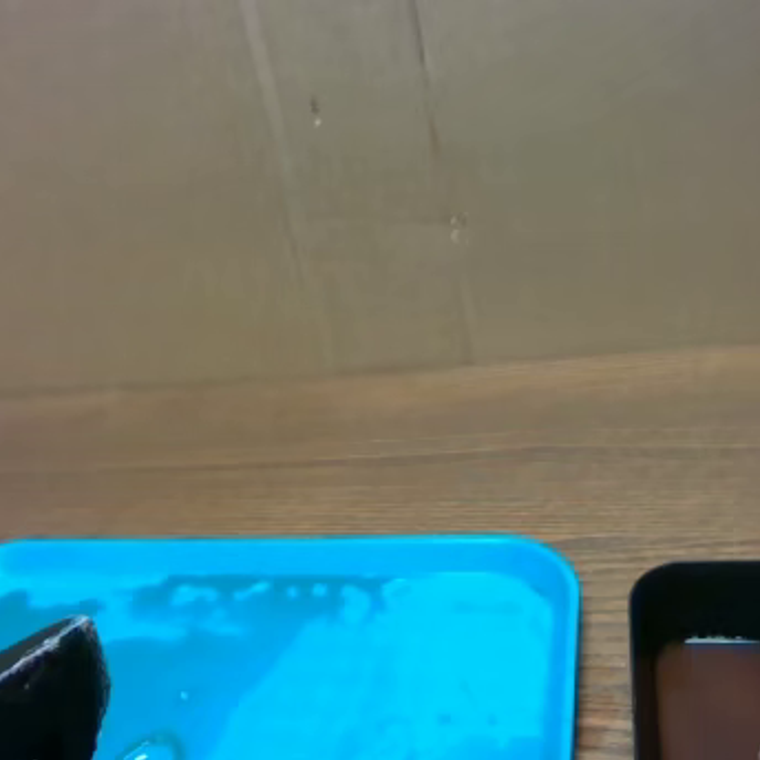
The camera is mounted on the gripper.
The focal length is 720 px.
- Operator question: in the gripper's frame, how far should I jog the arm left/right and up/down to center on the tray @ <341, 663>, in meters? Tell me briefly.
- You'd move 0.051 metres left and 0.192 metres down.
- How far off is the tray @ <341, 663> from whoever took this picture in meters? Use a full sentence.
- The z-distance from the camera to the tray @ <341, 663> is 0.347 metres.
